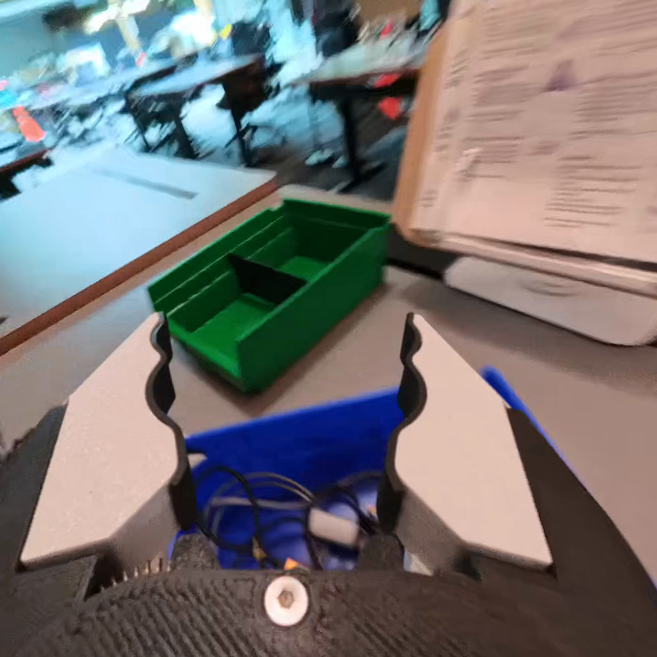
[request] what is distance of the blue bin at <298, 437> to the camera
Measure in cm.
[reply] Approx. 30.3 centimeters
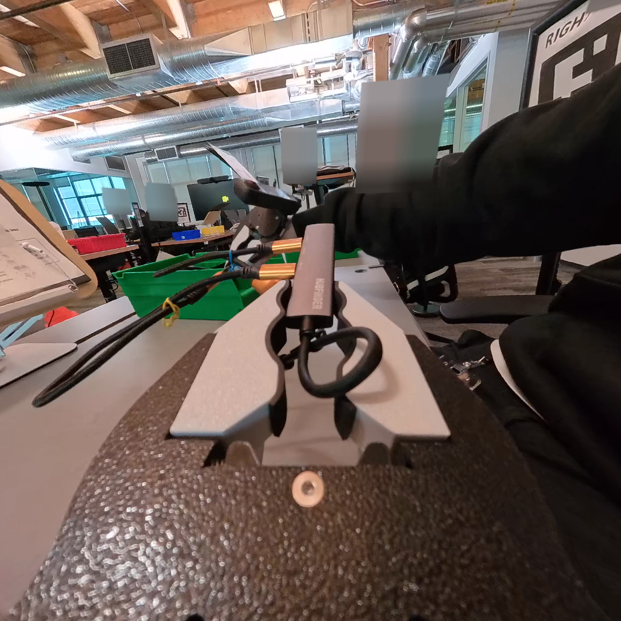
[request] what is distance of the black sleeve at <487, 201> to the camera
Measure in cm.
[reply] Approx. 34.7 centimeters
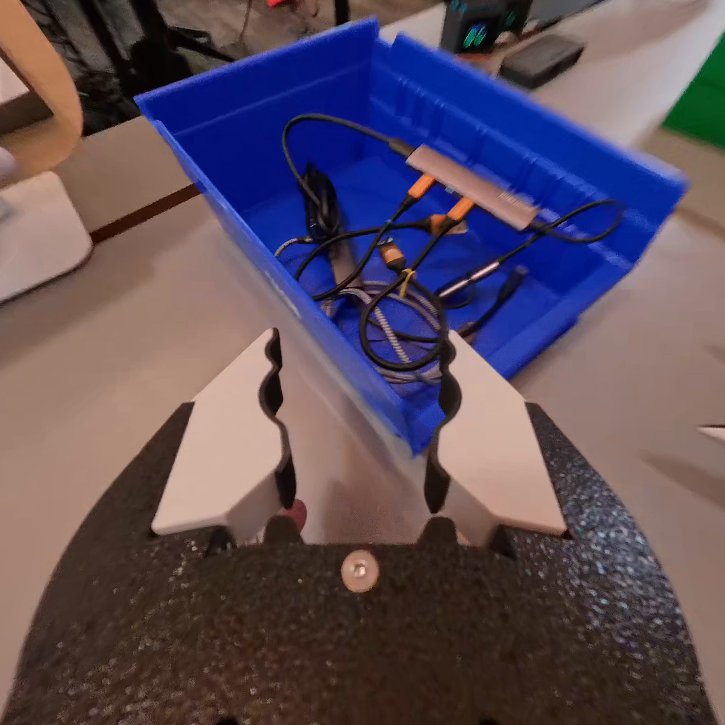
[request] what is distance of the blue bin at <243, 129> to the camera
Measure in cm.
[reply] Approx. 25.5 centimeters
